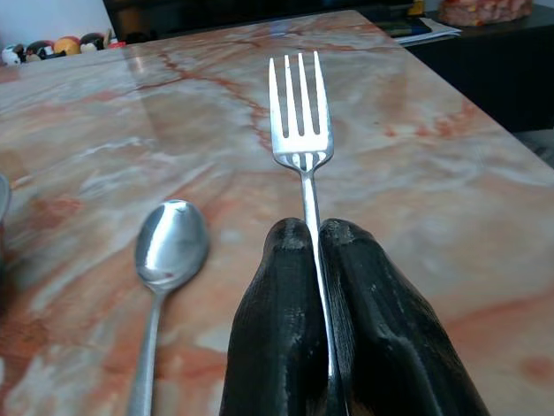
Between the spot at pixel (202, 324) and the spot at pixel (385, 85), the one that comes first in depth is the spot at pixel (202, 324).
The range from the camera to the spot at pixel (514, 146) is 0.242 metres.
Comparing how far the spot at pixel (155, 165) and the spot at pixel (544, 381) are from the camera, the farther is the spot at pixel (155, 165).
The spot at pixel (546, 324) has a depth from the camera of 0.139 metres.
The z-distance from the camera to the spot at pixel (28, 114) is 0.463 metres.
